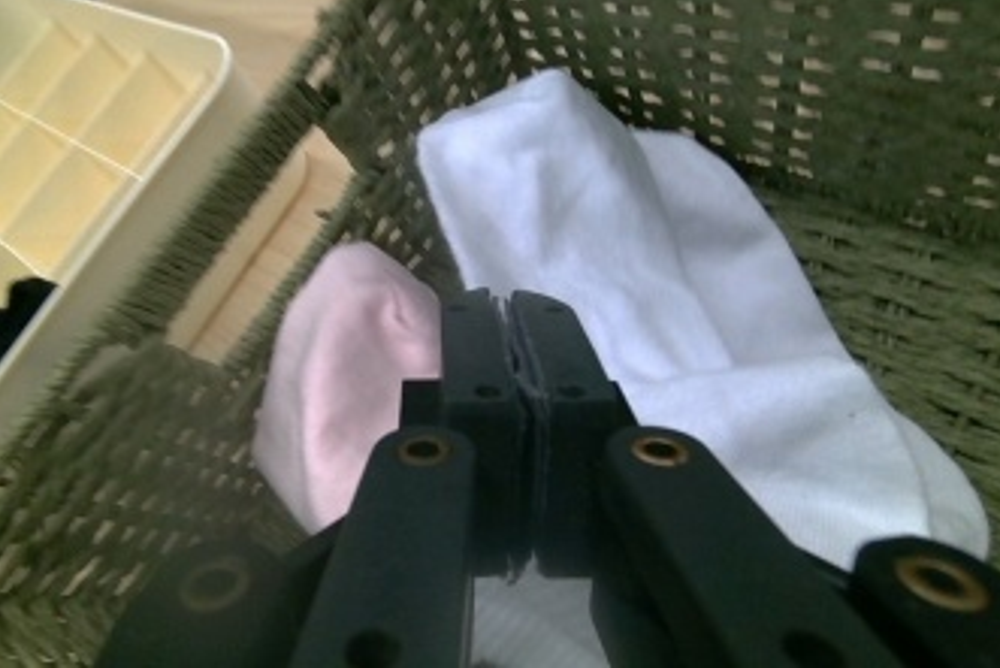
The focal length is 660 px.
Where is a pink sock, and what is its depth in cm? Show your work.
Position in the image: (342, 364)
Opposite edges: (268, 478), (409, 274)
Apparent size = √((409 − 268)² + (478 − 274)²) = 248 px
Real size ≈ 7.9 cm
Distance from the camera = focal length × real size / apparent size = 660 × 7.9 / 248 = 21.0 cm
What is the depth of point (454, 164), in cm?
20.0
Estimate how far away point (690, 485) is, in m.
0.065
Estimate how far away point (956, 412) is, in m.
0.188
